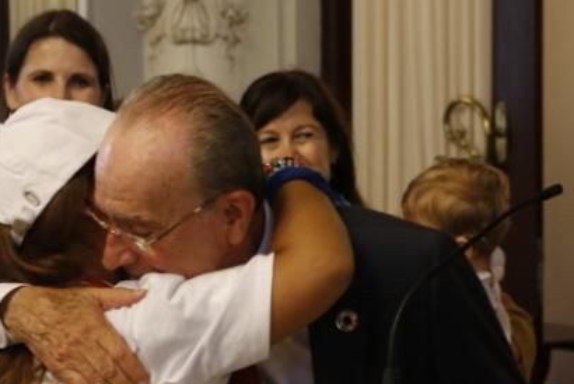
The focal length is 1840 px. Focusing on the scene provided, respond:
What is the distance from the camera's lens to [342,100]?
20.7 feet

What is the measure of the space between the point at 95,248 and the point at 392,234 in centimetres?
35

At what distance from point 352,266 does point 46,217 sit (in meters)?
0.35

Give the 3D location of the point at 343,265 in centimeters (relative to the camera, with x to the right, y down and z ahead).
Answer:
(6, 8, 204)

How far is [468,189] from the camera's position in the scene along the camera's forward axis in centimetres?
469

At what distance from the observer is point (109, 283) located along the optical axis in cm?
213

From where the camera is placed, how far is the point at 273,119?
3.67 meters

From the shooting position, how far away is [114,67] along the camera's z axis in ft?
20.6

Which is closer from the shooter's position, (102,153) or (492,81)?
(102,153)

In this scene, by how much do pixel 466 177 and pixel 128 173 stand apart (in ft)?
9.36

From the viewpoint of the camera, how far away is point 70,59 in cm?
374

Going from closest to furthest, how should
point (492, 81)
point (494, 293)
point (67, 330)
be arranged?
point (67, 330), point (494, 293), point (492, 81)

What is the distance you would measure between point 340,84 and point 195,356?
446cm

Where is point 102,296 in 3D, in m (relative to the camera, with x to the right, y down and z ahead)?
(-0.20, 0.11, 2.02)

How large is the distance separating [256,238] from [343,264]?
0.43 feet

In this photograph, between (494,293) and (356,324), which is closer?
(356,324)

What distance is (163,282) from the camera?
198cm

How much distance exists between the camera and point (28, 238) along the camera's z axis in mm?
2129

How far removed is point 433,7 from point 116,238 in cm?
395

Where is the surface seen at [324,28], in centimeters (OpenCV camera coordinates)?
(13, -56, 641)

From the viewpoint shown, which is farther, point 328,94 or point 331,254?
point 328,94

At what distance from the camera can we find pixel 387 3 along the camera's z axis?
236 inches

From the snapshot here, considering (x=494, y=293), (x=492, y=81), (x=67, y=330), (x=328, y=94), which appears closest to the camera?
(x=67, y=330)
